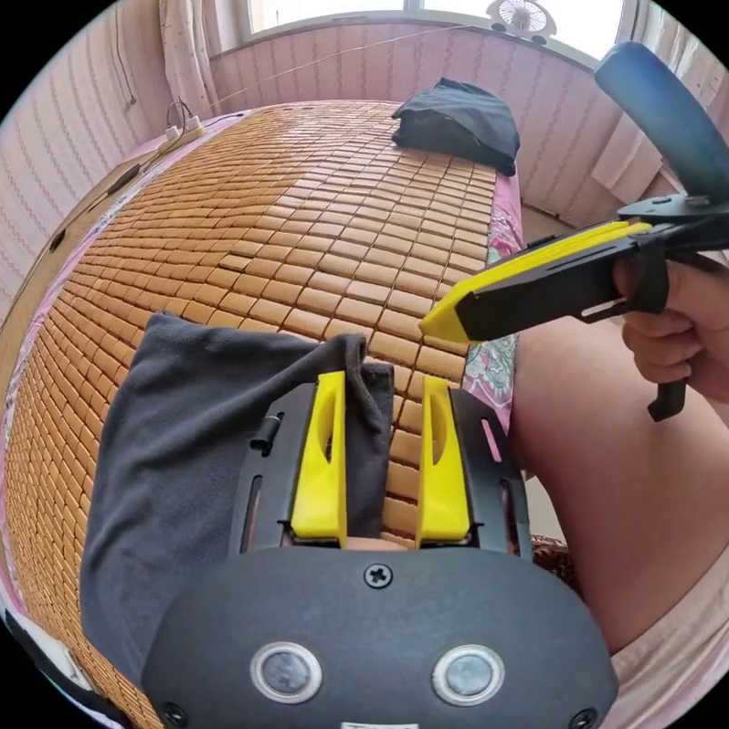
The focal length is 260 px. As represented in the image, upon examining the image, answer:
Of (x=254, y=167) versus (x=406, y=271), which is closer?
(x=406, y=271)

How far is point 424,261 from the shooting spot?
0.909 feet

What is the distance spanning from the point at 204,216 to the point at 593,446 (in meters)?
0.606

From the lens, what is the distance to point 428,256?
280mm

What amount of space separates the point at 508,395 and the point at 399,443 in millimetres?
115

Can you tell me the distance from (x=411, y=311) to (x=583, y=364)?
0.168 m

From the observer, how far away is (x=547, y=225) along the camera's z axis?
1205 millimetres

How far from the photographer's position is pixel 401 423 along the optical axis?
206mm

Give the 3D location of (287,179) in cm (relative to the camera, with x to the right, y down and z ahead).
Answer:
(-14.4, -32.8, 38.1)

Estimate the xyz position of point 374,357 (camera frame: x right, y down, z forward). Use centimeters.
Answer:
(0.8, -0.6, 23.1)

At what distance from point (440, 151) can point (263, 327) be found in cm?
48.1

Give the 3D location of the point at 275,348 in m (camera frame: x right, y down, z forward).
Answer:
(-0.078, -0.014, 0.218)

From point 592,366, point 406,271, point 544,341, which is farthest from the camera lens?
point 406,271

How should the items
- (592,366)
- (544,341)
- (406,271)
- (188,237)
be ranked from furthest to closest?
(188,237)
(406,271)
(544,341)
(592,366)

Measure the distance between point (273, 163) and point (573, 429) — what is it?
0.644 metres

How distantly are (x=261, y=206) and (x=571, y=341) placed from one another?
1.481 feet

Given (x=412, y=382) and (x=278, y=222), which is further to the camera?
(x=278, y=222)

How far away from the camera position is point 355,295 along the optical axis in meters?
0.261

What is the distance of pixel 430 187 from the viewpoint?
344 millimetres

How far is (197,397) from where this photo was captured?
0.212m

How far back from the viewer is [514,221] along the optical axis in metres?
0.329

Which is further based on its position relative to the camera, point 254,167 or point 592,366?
point 254,167

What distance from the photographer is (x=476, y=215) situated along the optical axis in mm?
314
